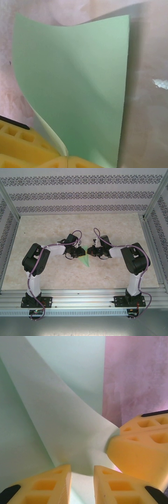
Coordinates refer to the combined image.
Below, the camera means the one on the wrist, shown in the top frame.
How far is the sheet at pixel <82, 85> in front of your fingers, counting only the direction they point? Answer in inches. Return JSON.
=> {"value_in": 1.3}
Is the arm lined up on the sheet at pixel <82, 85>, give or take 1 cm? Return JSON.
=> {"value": false}
